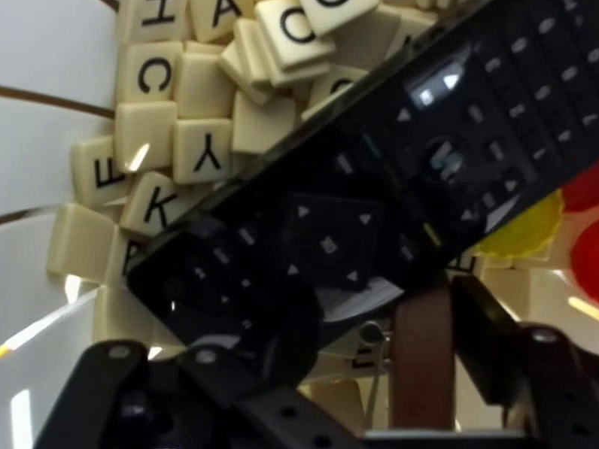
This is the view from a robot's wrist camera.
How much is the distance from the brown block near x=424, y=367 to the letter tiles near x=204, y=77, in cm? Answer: About 10.1 centimetres.
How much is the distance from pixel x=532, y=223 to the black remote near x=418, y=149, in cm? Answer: About 5.7 centimetres.
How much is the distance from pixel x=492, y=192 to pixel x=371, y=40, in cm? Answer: About 5.6 centimetres.
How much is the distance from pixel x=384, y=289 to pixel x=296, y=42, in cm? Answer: About 7.2 centimetres.
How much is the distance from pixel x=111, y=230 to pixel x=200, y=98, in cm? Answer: About 4.6 centimetres.
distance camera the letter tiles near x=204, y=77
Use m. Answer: About 0.158 metres.
